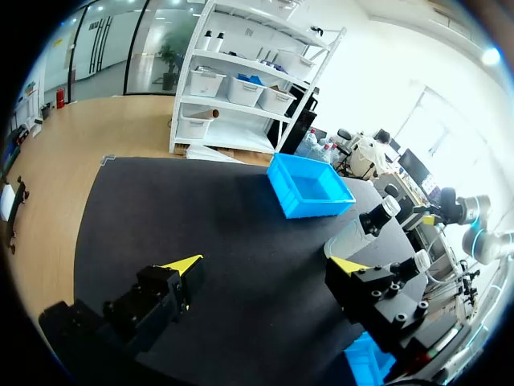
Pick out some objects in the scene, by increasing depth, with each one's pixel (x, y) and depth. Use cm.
1. clear bottle: [365, 229]; 28.8 cm
2. blue plastic bin: [303, 186]; 51.1 cm
3. white metal shelf: [246, 63]; 101.4 cm
4. white storage bin: [203, 83]; 106.1 cm
5. white storage bin: [294, 63]; 111.9 cm
6. white storage bin: [239, 92]; 118.9 cm
7. white metal shelf: [220, 101]; 119.2 cm
8. white storage bin: [188, 127]; 130.5 cm
9. white storage bin: [273, 100]; 134.0 cm
10. white metal shelf: [219, 134]; 160.2 cm
11. plastic water bottle: [310, 139]; 194.5 cm
12. office chair: [343, 166]; 206.8 cm

